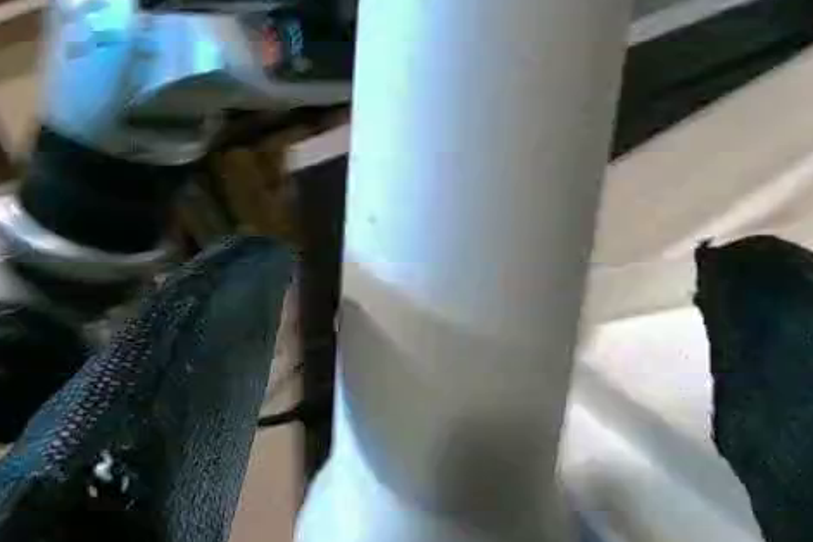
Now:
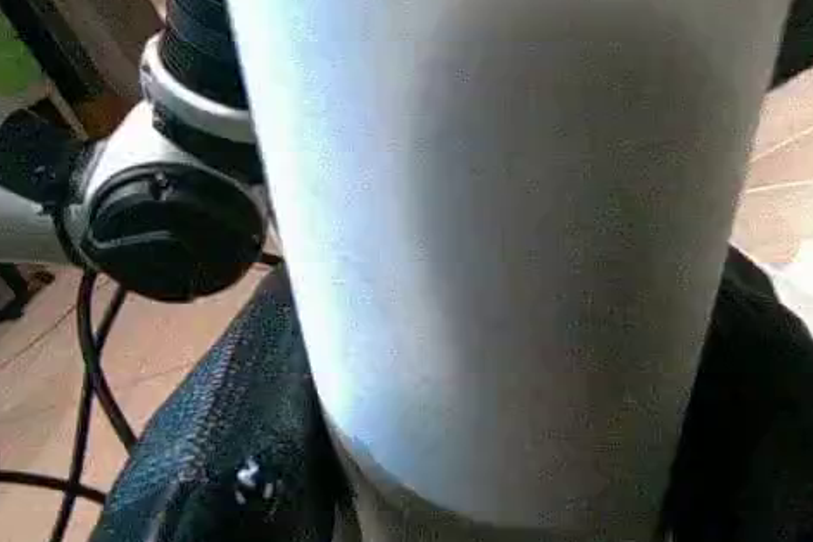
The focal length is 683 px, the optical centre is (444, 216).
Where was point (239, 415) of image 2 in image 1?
on the gripper
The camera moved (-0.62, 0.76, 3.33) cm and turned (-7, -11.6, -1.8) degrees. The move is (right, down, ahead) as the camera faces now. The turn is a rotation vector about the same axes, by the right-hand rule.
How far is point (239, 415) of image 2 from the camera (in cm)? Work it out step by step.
In image 1: it moves with the camera, so can't triangulate
Depth ≈ 6.8 cm
